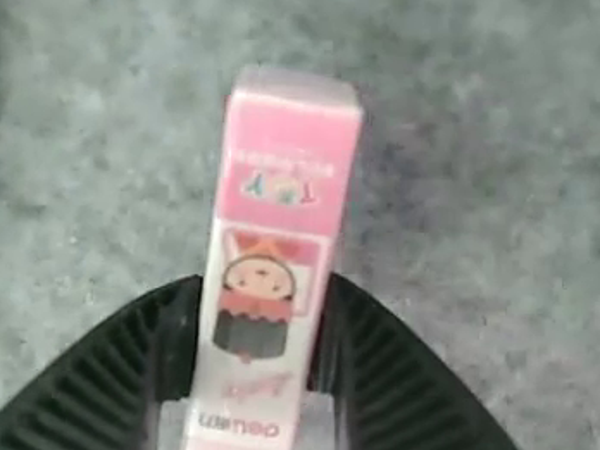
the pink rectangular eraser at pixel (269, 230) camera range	109 millimetres
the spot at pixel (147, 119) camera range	133 millimetres
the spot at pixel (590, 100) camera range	131 millimetres
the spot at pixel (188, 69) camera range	130 millimetres
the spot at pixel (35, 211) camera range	140 millimetres
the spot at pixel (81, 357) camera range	108 millimetres
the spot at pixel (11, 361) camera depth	152 millimetres
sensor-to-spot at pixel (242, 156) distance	104 millimetres
